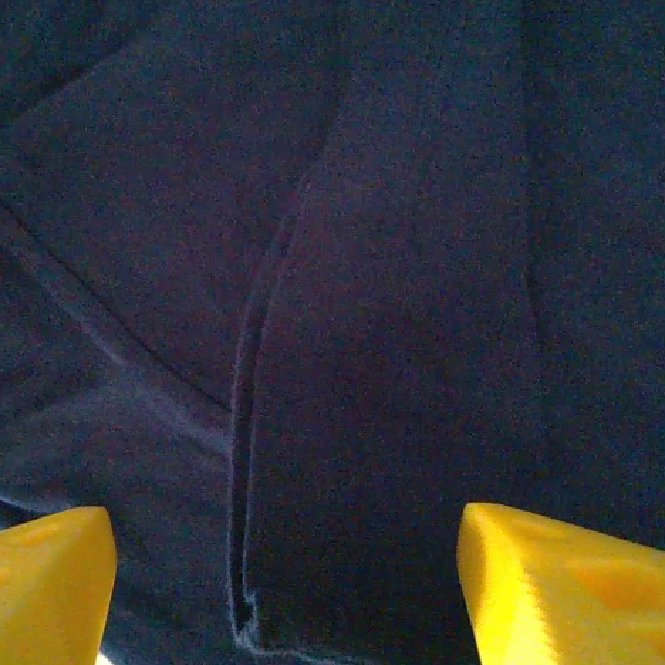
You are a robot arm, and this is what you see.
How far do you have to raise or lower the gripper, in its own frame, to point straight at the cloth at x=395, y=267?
1.0 inches up

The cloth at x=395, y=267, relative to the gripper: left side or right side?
right

